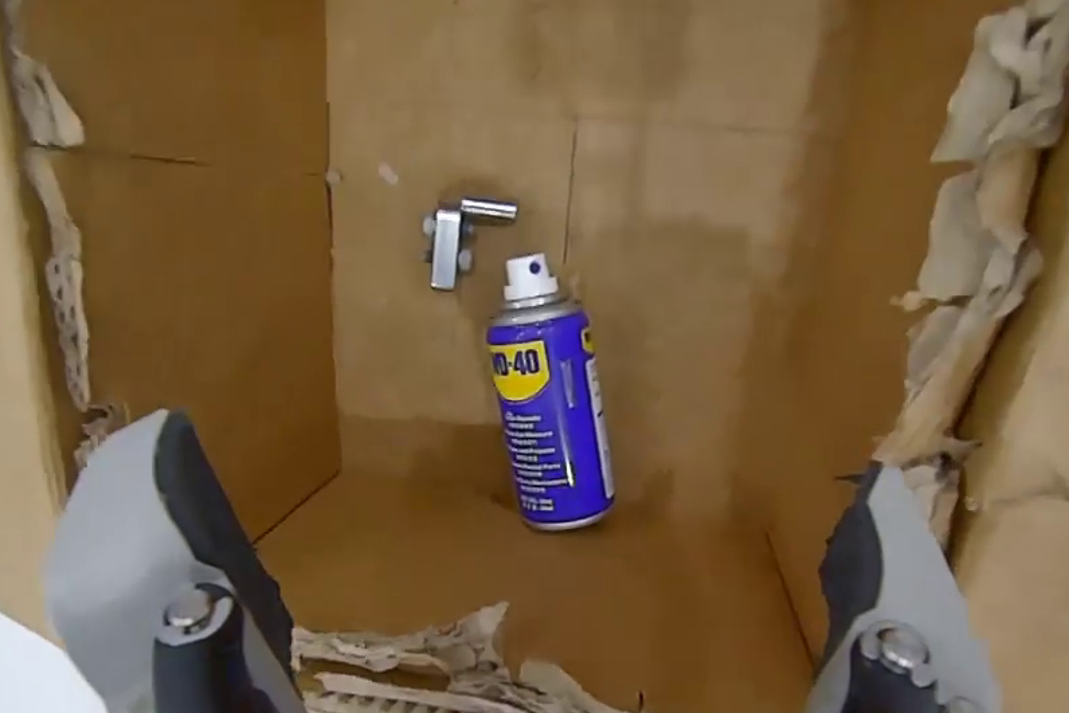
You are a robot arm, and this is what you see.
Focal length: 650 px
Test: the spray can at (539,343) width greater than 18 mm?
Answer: Yes
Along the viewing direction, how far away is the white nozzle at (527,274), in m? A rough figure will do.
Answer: About 0.26 m.
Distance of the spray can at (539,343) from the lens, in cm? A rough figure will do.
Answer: Looks like 26 cm.
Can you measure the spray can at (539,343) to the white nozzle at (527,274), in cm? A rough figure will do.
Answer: Roughly 3 cm in a straight line.
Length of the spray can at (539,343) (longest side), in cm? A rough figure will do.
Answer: Somewhere around 11 cm.
